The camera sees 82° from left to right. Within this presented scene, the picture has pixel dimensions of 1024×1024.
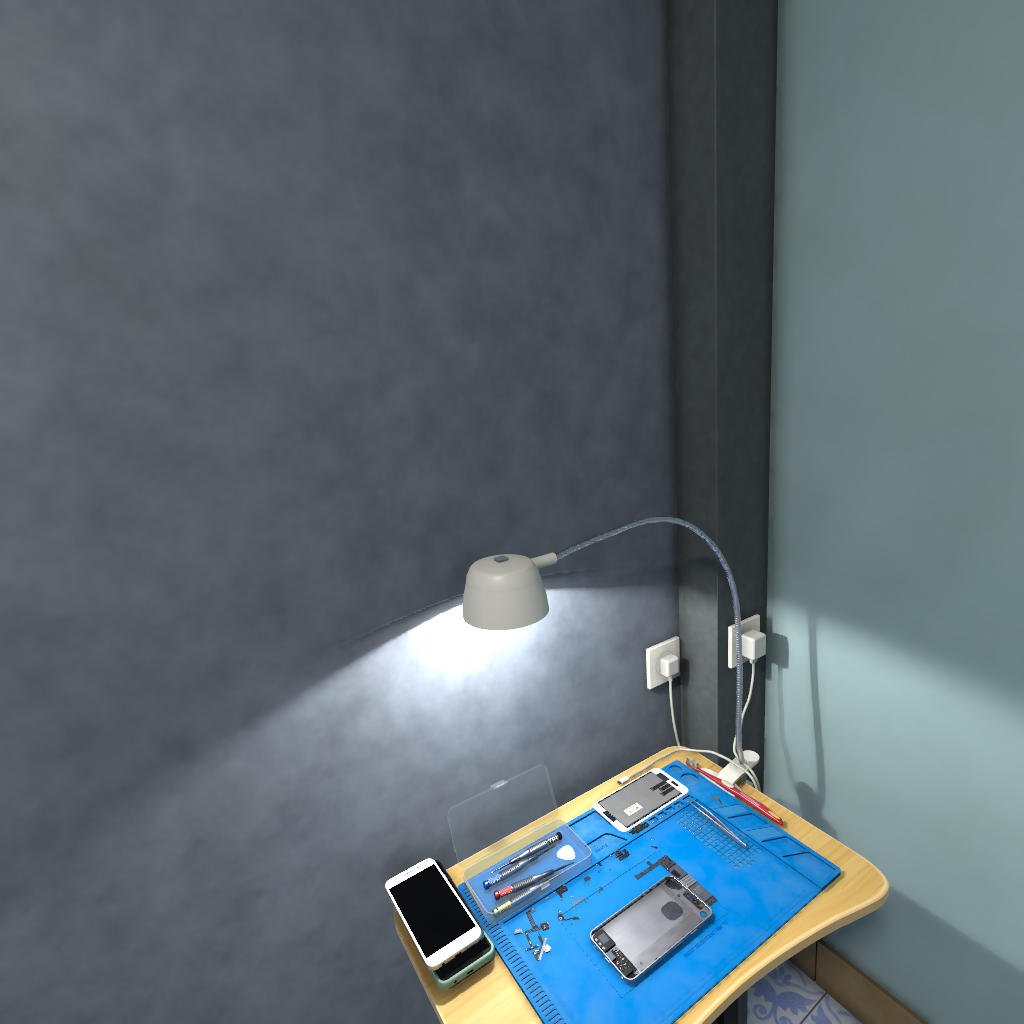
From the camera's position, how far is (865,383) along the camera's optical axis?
2.955 ft

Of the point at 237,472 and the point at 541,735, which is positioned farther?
the point at 541,735

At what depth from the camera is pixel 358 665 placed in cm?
80.4

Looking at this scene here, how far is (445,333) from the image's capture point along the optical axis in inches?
31.30

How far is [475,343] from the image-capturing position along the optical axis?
32.31 inches

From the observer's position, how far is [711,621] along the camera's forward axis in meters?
1.070

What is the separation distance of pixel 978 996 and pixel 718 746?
513 mm

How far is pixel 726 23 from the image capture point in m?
0.850

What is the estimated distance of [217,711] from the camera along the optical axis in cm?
71.6

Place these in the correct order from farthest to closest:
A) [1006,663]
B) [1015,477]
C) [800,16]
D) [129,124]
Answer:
[800,16]
[1006,663]
[1015,477]
[129,124]

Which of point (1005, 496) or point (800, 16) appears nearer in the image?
point (1005, 496)

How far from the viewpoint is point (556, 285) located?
0.876m

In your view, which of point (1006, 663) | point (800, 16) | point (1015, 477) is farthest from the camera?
point (800, 16)

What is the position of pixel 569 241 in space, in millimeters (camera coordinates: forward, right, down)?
(876, 86, -404)

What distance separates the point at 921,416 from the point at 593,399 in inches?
18.56

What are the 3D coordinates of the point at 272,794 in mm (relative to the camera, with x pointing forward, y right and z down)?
(769, -314, 370)

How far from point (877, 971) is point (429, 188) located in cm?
152.5

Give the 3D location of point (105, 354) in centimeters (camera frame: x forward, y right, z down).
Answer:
(60.3, -41.8, -16.2)

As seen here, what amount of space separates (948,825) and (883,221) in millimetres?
927

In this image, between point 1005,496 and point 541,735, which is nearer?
point 1005,496

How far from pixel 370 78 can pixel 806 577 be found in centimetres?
100.4

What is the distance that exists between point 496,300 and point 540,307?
7.5 cm

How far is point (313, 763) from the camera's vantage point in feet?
2.598
